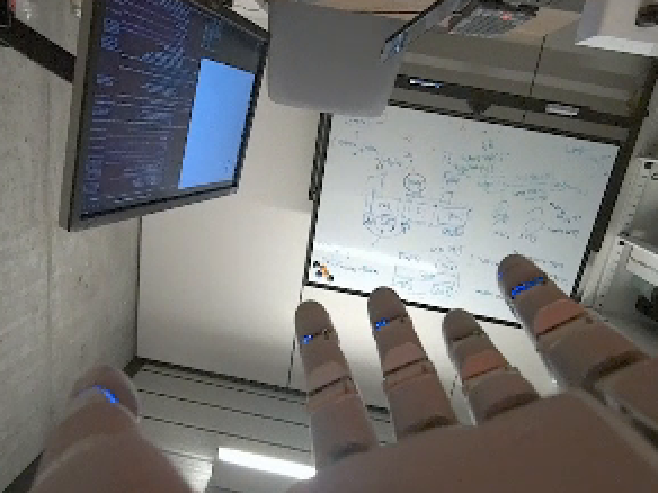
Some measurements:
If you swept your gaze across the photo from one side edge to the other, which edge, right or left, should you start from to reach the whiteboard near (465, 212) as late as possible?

left

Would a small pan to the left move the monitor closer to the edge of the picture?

no

